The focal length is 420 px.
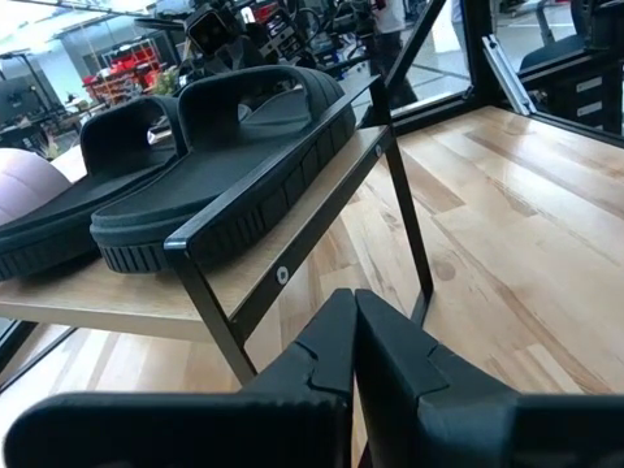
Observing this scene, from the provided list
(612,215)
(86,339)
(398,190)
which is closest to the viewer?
(398,190)

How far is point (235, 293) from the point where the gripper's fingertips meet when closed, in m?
0.06

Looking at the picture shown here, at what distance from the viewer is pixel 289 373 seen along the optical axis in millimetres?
63

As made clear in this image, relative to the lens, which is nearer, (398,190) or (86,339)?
(398,190)

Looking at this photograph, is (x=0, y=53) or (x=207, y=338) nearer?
(x=207, y=338)

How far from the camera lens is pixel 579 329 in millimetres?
269

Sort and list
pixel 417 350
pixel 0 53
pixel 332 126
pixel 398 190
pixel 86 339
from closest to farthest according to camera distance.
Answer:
pixel 417 350
pixel 332 126
pixel 398 190
pixel 86 339
pixel 0 53

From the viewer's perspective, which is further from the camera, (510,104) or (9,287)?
(510,104)

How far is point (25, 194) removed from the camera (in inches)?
10.96

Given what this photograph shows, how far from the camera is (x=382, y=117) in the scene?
0.29 m

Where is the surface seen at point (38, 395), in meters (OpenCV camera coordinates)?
(-0.262, 0.155, 0.404)

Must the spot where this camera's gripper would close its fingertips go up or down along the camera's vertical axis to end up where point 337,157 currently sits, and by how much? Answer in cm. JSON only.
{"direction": "up", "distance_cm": 6.5}

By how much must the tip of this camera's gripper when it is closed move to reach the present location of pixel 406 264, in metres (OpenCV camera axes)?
(0.077, 0.009, 0.287)

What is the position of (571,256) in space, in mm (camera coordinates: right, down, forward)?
(208, 18, 330)

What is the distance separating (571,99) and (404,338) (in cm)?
84.0

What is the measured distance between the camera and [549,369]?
25.1cm

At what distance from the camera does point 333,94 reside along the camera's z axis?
0.27 meters

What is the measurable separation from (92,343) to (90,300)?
0.31 metres

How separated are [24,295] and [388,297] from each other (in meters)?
0.26

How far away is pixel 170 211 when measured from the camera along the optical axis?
161 millimetres

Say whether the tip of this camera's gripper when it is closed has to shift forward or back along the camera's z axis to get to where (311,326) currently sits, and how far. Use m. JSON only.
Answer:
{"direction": "back", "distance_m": 0.027}

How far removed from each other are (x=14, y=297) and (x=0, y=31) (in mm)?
4978

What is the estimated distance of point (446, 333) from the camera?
30.5 cm

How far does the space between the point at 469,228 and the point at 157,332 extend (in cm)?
33.1

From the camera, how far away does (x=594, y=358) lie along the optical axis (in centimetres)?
24.8

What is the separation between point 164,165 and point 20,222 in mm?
82

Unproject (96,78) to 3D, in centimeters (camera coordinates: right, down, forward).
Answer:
(-219.0, -158.3, 431.8)
